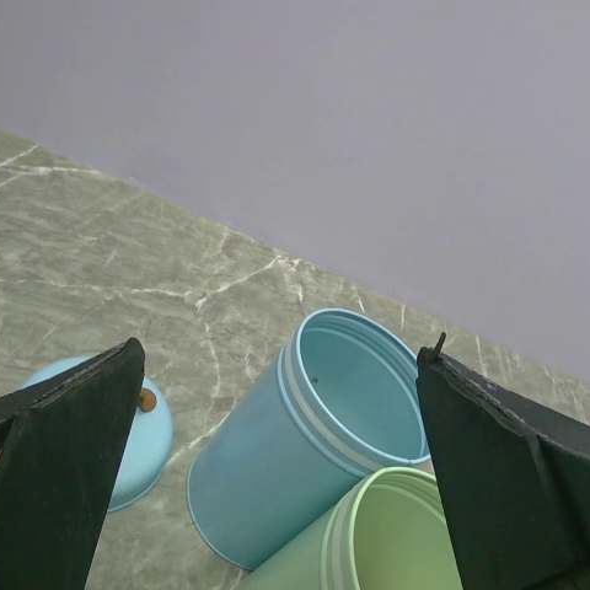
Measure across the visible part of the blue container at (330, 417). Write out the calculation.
Real size ~ 18.4 cm
Opposite edges: (188, 501), (415, 357)
Size in the image = sqrt((415 - 188)**2 + (501 - 357)**2) = 269 px
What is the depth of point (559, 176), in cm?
59.1
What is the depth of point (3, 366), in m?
0.332
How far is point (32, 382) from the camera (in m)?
0.311
